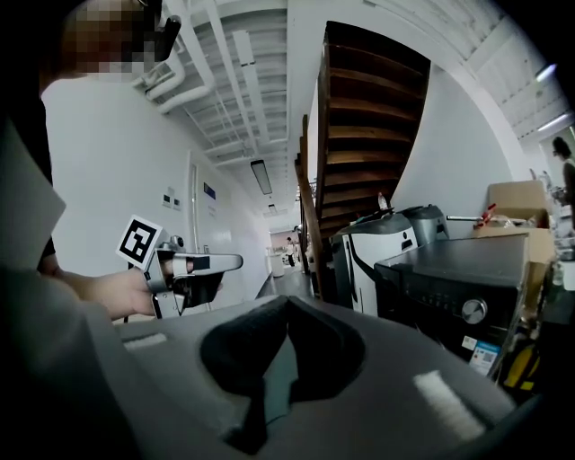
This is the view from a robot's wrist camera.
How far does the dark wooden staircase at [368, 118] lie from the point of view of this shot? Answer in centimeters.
103.7 cm
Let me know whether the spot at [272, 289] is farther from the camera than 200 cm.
yes
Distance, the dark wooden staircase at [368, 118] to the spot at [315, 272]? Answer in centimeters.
213.4 cm
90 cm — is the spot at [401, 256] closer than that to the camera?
yes
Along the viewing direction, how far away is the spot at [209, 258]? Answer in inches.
7.1 in
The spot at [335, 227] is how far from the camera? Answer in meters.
2.279 m
